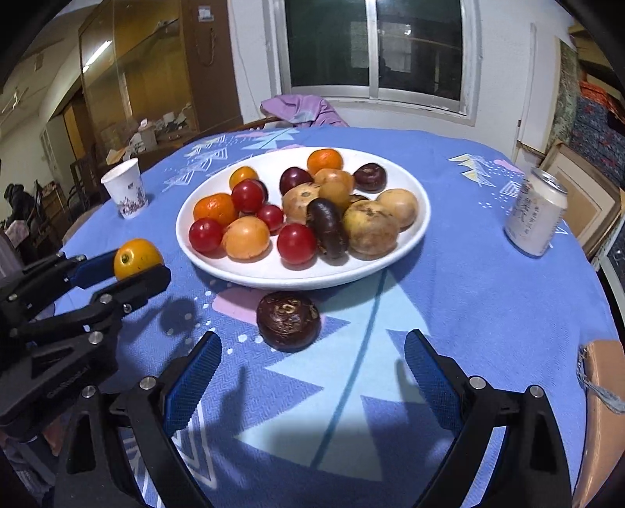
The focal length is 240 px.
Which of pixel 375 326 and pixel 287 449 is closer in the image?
pixel 287 449

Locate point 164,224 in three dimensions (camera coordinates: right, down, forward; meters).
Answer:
(-0.203, -0.057, 0.277)

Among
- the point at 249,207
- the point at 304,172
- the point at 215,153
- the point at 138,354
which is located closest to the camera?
the point at 138,354

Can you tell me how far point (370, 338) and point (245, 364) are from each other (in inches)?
3.41

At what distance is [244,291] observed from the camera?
0.627ft

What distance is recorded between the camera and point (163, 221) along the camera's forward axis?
0.28m

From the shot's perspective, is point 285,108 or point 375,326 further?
point 285,108

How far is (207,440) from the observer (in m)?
0.11

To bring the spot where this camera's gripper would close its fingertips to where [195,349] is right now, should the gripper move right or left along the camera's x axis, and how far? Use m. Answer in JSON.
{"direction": "left", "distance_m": 0.052}

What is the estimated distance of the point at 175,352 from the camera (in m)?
0.15

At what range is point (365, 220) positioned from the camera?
176 mm

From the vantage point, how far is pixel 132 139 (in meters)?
0.95

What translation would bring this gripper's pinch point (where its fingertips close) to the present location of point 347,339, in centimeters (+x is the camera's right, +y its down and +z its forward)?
(2.1, 1.3, 2.8)

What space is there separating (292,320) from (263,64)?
149.5 centimetres

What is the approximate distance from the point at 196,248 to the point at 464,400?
0.20 m

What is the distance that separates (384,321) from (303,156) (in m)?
0.26

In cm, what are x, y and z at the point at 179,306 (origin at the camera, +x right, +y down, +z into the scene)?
(-11.5, 3.4, 18.2)

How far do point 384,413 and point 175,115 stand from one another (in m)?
1.84

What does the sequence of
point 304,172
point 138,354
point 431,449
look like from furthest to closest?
point 304,172
point 138,354
point 431,449

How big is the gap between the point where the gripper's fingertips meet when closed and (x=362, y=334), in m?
0.04

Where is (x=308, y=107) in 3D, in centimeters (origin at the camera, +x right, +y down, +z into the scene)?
(-2.8, -71.9, 92.0)

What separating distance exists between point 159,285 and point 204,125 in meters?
1.25

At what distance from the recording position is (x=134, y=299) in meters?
0.10

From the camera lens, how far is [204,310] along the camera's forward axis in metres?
0.18

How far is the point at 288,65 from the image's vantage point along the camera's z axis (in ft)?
3.55

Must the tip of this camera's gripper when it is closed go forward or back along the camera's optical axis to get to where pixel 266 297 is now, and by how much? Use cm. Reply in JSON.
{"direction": "forward", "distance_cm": 3.2}

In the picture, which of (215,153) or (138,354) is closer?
(138,354)
